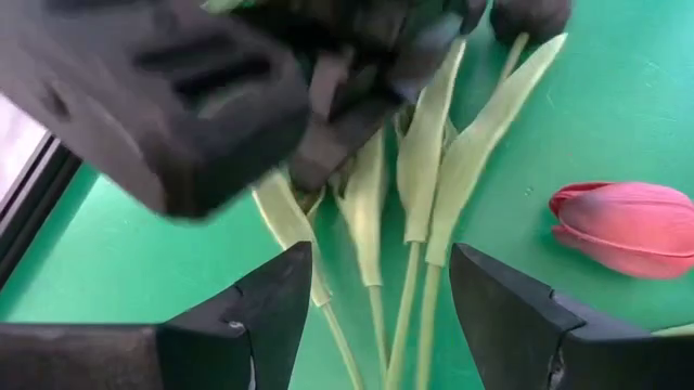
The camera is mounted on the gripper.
Question: In the approach direction, what's the distance between the fingertips and the green stem near column 432, row 281? Report lengths in cm. Round it. Number only.
Answer: 5

Question: Operator check: the green stem near column 432, row 281 left or right of TCP?
Answer: right

Question: does the tulip near column 625, row 220 fall within 6 centimetres of gripper tips
Answer: Nope.

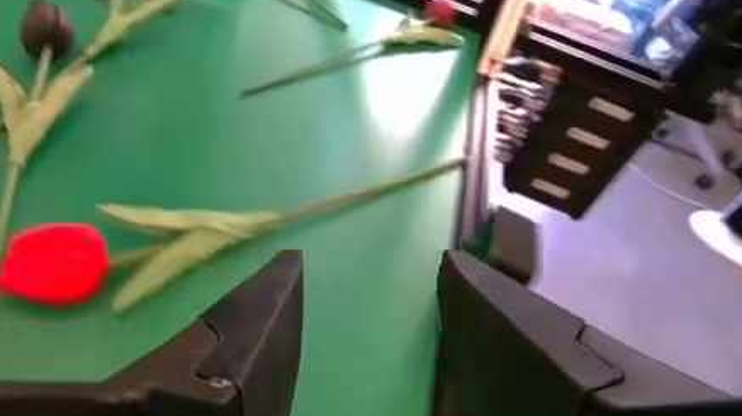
Question: In the approach direction, what's the distance between the fingertips and the red-headed artificial tulip near column 55, row 265? Report lengths in cm. Round it. Number only.
Answer: 12

Question: Operator check: the red-headed artificial tulip near column 55, row 265 left or right of TCP?
Answer: left

Question: does the leaf near column 153, row 219 fall within 10 centimetres of gripper tips
Answer: Nope.

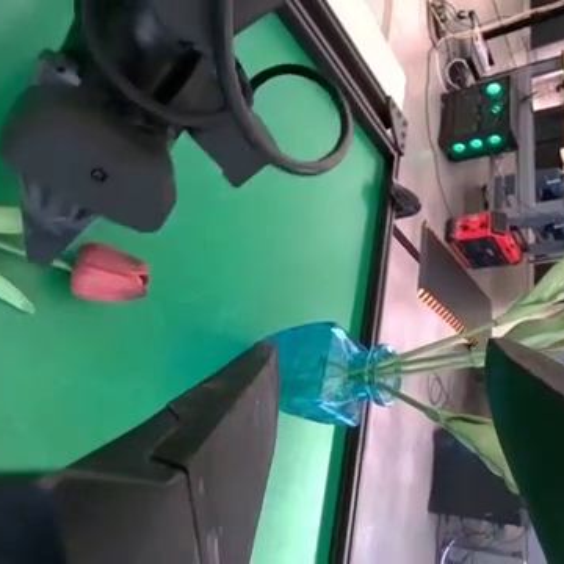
Question: In the approach direction, what's the distance between the fingertips and the red tulip near column 112, row 273? Report lengths in cm. Round it. Number only.
Answer: 19

Question: Operator check: the red tulip near column 112, row 273 left or right of TCP?
Answer: left

